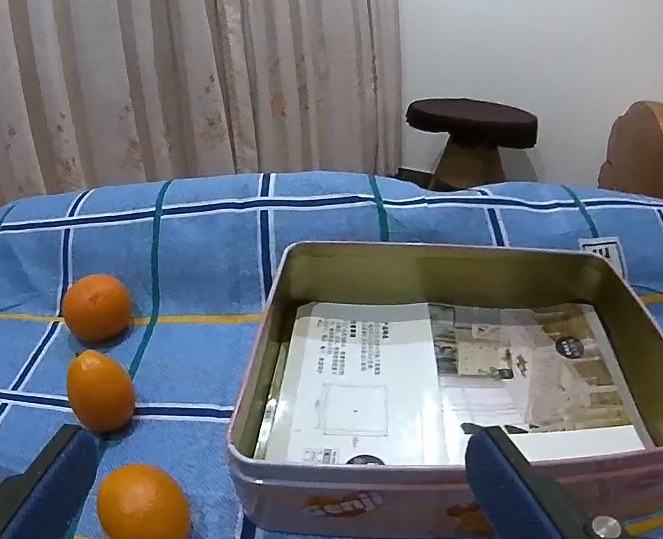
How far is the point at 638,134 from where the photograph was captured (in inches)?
46.38

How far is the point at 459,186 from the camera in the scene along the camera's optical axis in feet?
6.36

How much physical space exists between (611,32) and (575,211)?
86.28 inches

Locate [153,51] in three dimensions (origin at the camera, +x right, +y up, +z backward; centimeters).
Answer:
(-47.3, 61.5, -105.9)

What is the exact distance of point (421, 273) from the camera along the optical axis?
0.26m

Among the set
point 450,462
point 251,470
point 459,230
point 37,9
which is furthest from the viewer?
point 37,9

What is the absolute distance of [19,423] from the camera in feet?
0.62

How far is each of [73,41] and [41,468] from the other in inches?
46.95

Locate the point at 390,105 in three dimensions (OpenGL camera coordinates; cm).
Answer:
(32.7, 87.6, -227.6)

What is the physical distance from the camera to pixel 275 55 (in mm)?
1482

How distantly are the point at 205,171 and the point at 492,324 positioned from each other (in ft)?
3.96

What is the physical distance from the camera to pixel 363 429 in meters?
0.20

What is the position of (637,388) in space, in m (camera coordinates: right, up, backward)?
(0.169, -0.060, -0.196)

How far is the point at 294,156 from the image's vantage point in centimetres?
171.5

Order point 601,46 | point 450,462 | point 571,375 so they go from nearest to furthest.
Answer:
point 450,462 → point 571,375 → point 601,46

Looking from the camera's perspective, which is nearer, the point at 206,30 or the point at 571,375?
the point at 571,375

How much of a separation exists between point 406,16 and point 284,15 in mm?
1011

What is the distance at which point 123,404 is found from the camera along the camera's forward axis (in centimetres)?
18.8

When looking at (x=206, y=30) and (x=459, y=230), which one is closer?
(x=459, y=230)

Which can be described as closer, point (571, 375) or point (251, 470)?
point (251, 470)

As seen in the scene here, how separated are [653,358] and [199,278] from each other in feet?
0.90

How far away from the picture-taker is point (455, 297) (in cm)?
27.0

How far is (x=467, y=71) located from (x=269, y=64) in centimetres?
122.5
